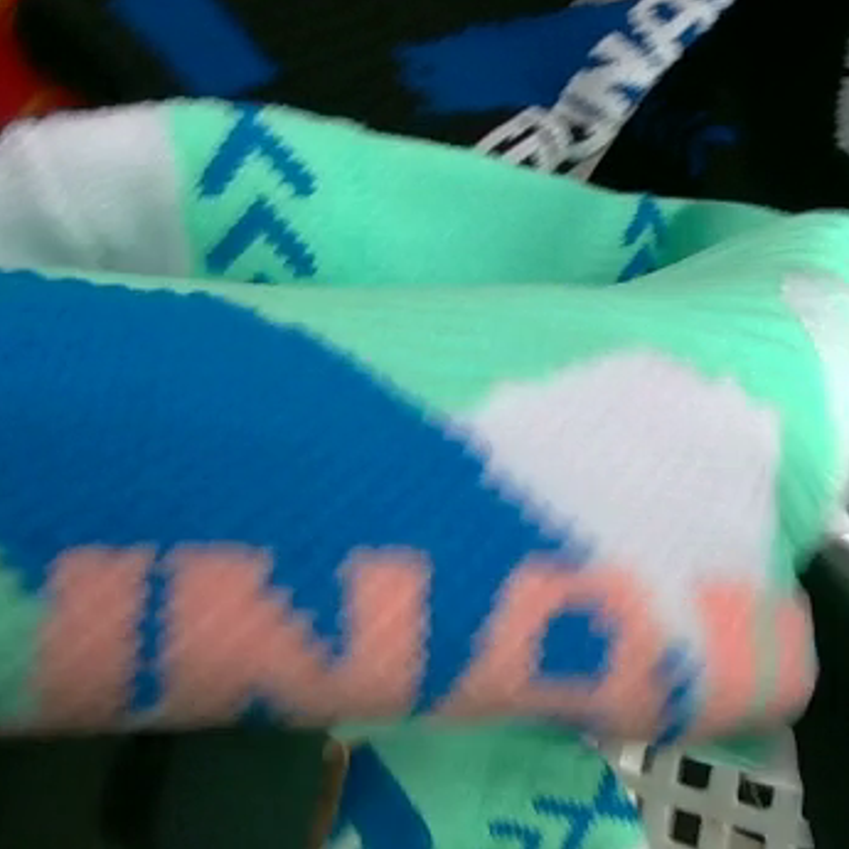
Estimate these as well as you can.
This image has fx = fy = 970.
To be horizontally centred in the photo, the white basket located at (x=729, y=833) would need to move left.
the white basket located at (x=729, y=833) is the destination; in depth from the camera, the sock located at (x=328, y=530) goes farther
The way the sock located at (x=328, y=530) must go, vertically in the frame, to land at the white basket located at (x=729, y=833) is down.
